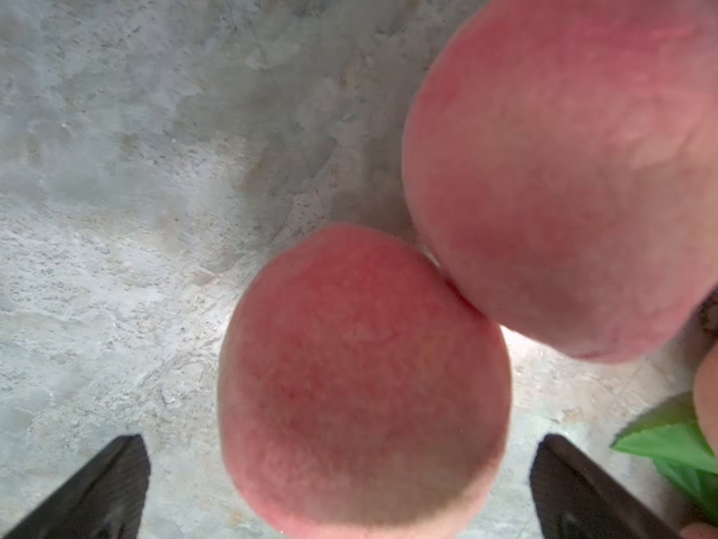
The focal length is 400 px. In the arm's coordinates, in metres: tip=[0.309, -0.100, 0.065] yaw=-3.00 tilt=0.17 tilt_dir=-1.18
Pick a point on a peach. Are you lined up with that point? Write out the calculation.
Peach: at (363, 397)
Going straight down, the gripper lands at: (334, 453)
Error right in the image ≈ 0.007 m
Error up in the image ≈ 0.020 m
Image right, in the arm's axes = (cos(yaw), sin(yaw)) = (cos(-3.00), sin(-3.00)) = (-0.990, -0.141)
Image up, in the arm's axes = (-sin(yaw), cos(yaw)) = (0.141, -0.990)
Move = error right * image right + error up * image up = 0.007 * (-0.990, -0.141) + 0.020 * (0.141, -0.990) = (-0.004, -0.021) m
Goal = tip + move = (0.309, -0.100) + (-0.004, -0.021) = (0.305, -0.121) m
Distance to move = sqrt((-0.004)^2 + (-0.021)^2) = 0.021 m
Lined up (within 0.02 m)? 0.021 >= 0.02, so no
